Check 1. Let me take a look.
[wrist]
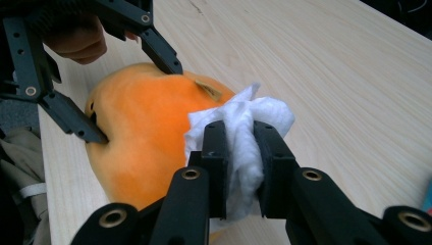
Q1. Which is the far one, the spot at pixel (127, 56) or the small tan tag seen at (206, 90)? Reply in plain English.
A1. The spot at pixel (127, 56), I'd say.

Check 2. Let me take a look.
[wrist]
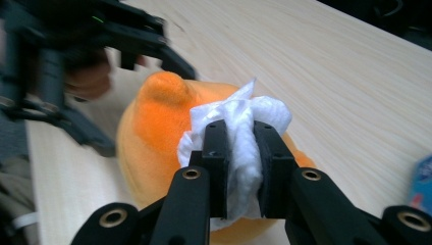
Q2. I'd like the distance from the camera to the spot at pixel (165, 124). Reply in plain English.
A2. About 114mm.

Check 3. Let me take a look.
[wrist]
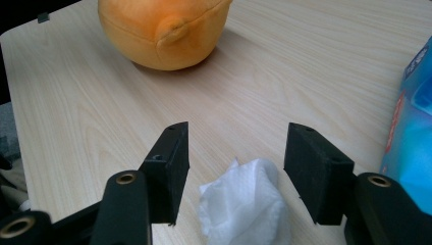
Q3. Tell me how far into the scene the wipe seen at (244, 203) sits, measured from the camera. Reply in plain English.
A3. The depth is 138mm.

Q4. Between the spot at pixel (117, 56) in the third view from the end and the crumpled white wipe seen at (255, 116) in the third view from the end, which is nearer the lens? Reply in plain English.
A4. That would be the crumpled white wipe seen at (255, 116) in the third view from the end.

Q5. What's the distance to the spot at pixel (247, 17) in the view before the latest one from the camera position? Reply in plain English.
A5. I'd estimate 453mm.

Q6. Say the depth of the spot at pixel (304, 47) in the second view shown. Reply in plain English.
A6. I'd say 381mm.

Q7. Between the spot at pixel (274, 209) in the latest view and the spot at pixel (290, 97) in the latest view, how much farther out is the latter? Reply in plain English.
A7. Approximately 103mm.

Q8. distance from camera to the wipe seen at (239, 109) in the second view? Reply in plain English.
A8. That's 97mm.

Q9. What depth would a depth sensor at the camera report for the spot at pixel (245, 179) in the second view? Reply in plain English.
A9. It's roughly 76mm from the lens.

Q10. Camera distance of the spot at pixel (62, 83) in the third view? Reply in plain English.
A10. 297mm.

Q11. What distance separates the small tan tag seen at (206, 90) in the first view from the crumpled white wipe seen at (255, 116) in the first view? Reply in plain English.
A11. It comes to 36mm.

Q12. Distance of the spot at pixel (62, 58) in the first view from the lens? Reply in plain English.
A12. That's 299mm.

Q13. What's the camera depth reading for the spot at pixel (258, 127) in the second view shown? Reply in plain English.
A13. Somewhere near 91mm.

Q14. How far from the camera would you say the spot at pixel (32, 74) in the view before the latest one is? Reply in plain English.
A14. Estimated at 155mm.

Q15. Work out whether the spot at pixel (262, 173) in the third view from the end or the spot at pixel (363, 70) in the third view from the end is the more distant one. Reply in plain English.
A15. the spot at pixel (363, 70) in the third view from the end

